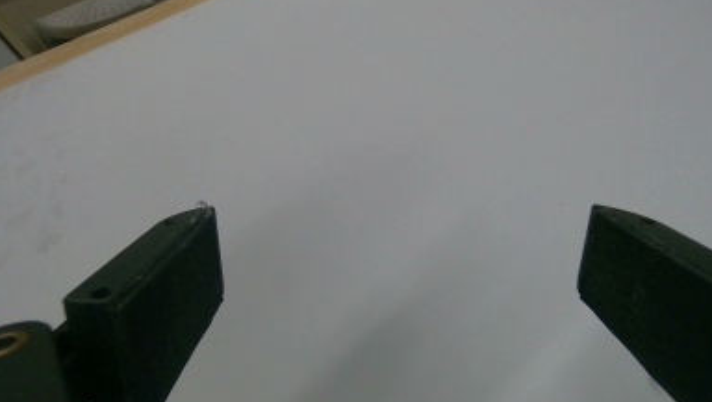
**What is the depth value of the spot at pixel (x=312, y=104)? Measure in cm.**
about 24.6 cm

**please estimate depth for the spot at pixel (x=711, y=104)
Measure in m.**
about 0.205 m

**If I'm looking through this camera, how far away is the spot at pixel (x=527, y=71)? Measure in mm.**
about 240 mm

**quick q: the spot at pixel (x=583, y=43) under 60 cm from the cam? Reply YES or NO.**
YES

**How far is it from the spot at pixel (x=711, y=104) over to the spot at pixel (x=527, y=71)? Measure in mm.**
about 91 mm

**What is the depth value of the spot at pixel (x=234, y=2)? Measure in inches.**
about 13.6 in

